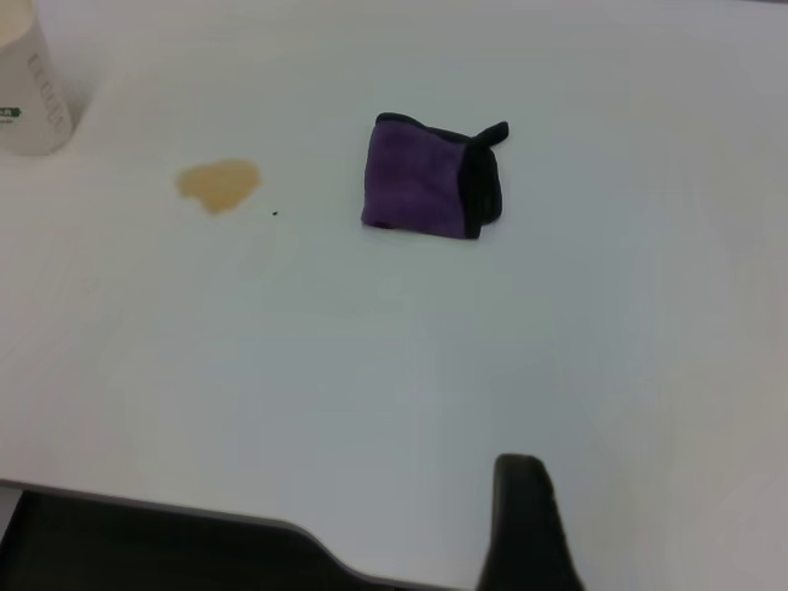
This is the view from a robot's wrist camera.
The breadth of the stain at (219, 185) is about 63 millimetres.
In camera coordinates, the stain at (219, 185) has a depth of 621 millimetres.
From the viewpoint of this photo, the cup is 615 millimetres away.
